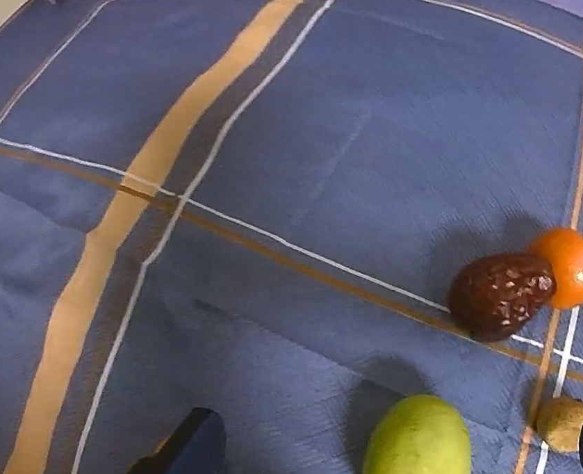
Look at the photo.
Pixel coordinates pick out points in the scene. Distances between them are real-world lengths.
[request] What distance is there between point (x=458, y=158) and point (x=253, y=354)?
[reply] 140 mm
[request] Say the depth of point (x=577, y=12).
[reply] It's about 263 mm away.
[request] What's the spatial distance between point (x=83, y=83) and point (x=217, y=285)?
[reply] Around 215 mm.
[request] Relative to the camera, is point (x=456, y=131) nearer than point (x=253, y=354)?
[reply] no
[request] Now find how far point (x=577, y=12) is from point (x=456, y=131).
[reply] That's roughly 202 mm.
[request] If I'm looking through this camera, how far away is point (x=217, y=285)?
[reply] Roughly 193 mm from the viewpoint.
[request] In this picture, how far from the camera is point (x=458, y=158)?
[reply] Maybe 206 mm.
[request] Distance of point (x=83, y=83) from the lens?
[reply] Roughly 288 mm.
